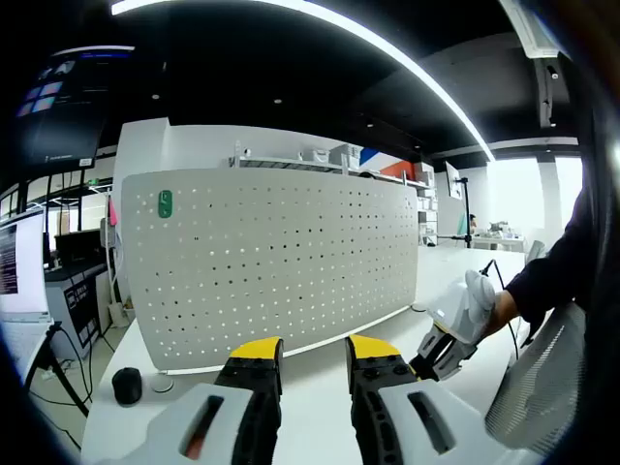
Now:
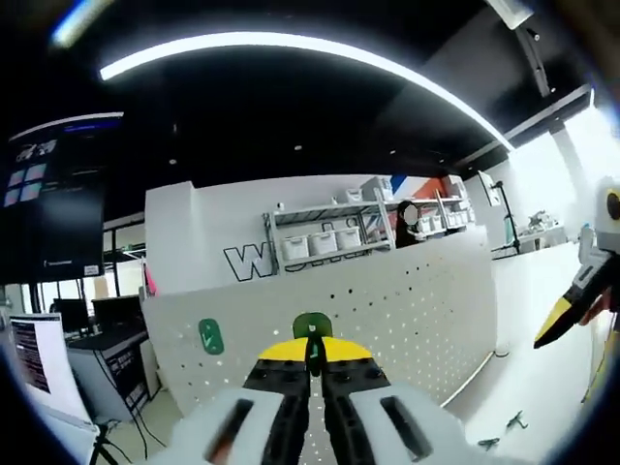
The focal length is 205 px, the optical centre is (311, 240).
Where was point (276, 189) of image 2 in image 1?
[247, 137]
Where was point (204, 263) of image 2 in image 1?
hidden
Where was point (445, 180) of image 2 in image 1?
[416, 166]
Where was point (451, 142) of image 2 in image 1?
[431, 134]
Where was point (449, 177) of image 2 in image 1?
[422, 165]
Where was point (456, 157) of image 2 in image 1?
[433, 149]
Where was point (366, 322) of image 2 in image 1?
[278, 216]
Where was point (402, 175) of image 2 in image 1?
[374, 150]
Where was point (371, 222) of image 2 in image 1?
hidden
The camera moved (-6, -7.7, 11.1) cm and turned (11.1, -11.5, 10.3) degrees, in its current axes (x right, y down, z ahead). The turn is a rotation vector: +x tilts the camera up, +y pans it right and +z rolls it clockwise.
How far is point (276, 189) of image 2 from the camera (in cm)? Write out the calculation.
Match in image 1: (247, 137)
Lens distortion: too large to triangulate
Depth by eye ≈ 297.8 cm
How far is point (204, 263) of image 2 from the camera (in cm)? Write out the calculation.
Match in image 1: hidden, so can't triangulate
Depth by eye ≈ 246.1 cm
